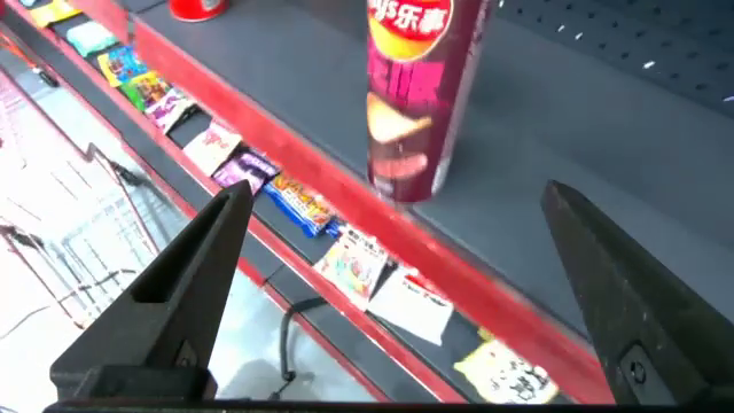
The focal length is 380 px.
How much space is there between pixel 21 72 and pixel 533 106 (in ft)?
8.329

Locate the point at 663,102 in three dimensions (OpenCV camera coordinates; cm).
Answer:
(29.5, -10.5, 37.8)

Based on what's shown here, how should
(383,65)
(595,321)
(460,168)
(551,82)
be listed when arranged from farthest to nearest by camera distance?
1. (551,82)
2. (460,168)
3. (383,65)
4. (595,321)

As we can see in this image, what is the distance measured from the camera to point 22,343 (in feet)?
3.841

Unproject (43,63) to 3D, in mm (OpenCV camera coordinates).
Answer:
(-1316, -587, 1533)

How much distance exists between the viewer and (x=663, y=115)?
1.209 ft

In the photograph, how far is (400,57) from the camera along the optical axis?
0.563 feet

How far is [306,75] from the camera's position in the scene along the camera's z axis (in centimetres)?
38.6

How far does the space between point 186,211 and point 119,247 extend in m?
0.284

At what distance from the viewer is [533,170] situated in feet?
1.072

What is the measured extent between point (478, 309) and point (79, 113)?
1907mm

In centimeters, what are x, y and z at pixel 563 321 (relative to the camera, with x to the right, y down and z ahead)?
(13.3, 7.7, 25.6)

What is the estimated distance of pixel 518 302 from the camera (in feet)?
0.864

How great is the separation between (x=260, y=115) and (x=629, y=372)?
339 millimetres

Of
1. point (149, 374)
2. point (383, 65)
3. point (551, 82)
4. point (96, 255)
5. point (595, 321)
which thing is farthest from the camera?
point (96, 255)

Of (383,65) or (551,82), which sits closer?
(383,65)

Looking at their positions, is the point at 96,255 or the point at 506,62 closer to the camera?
the point at 506,62

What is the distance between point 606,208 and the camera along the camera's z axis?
0.308 metres

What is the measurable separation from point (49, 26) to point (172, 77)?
3.396 ft

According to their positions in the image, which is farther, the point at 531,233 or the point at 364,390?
the point at 364,390

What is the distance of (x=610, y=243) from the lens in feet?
0.307

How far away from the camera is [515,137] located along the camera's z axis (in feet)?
1.136

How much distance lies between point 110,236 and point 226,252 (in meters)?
1.529
